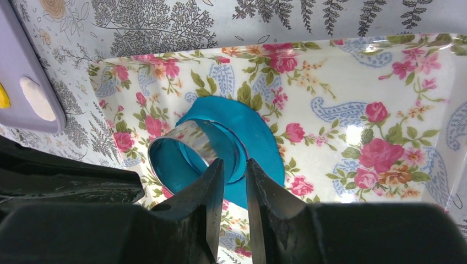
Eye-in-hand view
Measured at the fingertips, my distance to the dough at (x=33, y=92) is 33.2 cm.
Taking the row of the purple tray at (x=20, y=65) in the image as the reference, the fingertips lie below it.
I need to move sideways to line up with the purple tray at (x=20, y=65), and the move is 28.2 cm to the left.
